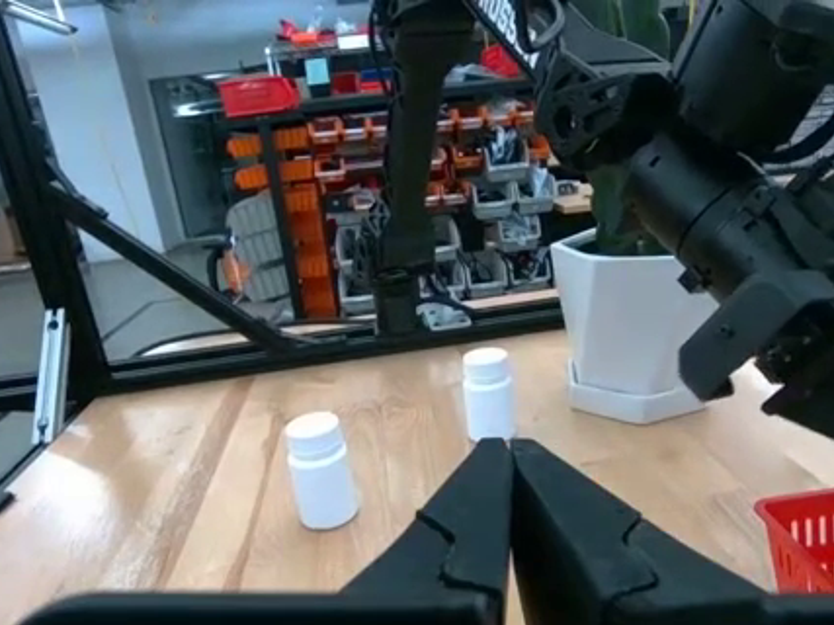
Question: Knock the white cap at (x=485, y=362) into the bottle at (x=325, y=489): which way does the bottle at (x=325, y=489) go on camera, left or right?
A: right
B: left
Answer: B: left

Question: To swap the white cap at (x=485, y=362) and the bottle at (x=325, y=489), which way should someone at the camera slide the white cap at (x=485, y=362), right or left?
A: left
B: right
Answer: A: left

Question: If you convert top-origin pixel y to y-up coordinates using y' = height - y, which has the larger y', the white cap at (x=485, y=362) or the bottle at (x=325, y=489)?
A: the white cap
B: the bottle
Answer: A: the white cap

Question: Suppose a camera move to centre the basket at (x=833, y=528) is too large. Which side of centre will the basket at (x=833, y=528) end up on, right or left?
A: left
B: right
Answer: A: left

